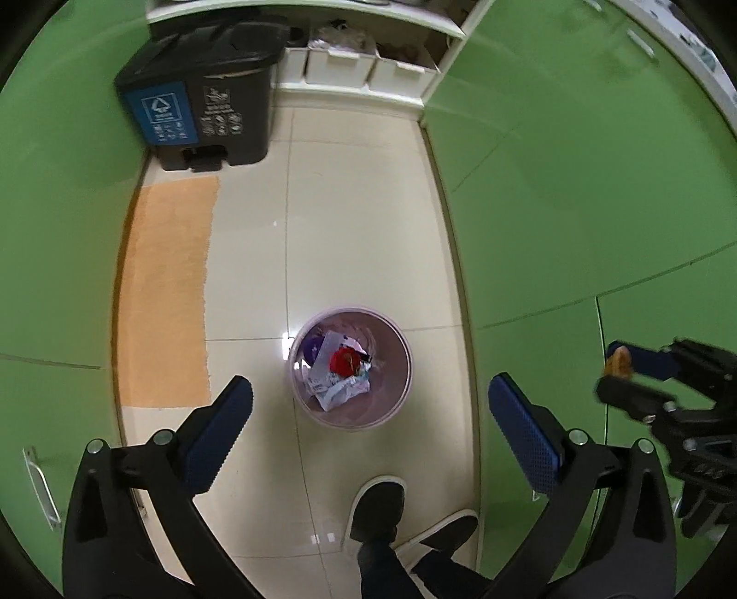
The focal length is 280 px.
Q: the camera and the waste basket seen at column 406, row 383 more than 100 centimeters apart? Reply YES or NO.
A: NO
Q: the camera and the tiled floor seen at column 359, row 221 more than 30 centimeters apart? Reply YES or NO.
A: YES
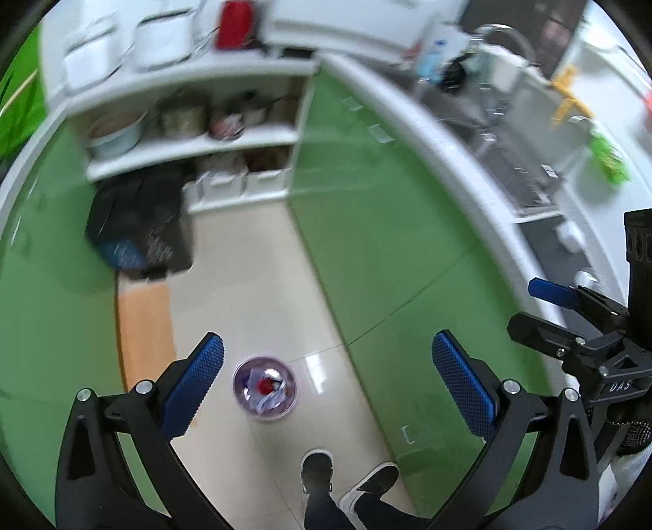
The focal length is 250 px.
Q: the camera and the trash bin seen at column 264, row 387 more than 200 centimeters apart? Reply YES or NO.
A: NO
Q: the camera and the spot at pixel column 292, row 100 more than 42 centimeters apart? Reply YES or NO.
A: YES
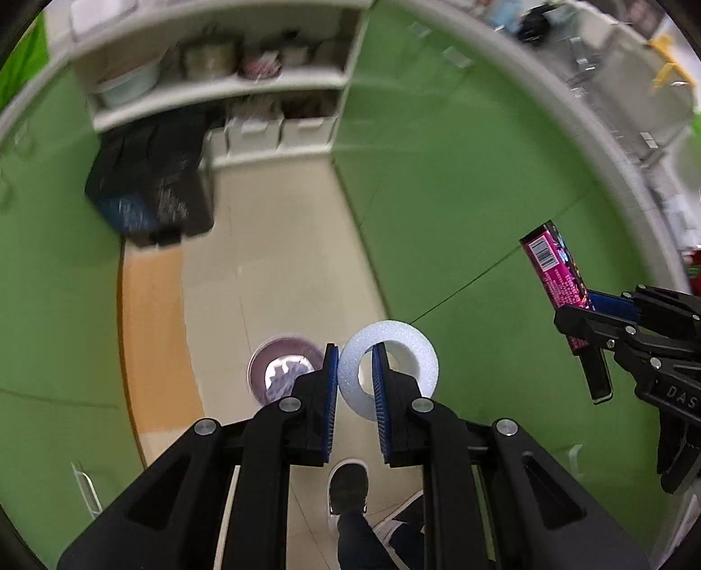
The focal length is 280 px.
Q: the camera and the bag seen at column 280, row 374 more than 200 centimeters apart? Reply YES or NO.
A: NO
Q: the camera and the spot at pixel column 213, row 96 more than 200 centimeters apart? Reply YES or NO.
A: NO
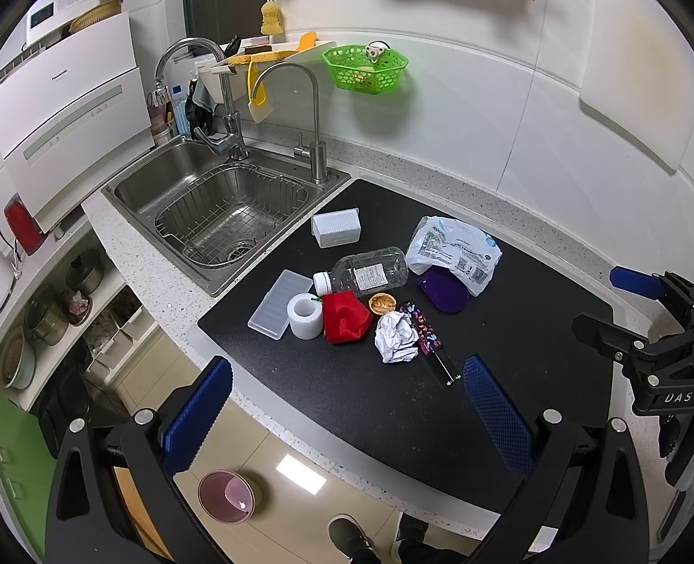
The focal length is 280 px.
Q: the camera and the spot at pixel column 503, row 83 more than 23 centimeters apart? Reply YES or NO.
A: YES
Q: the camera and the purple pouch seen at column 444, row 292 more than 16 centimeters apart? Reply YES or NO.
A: YES
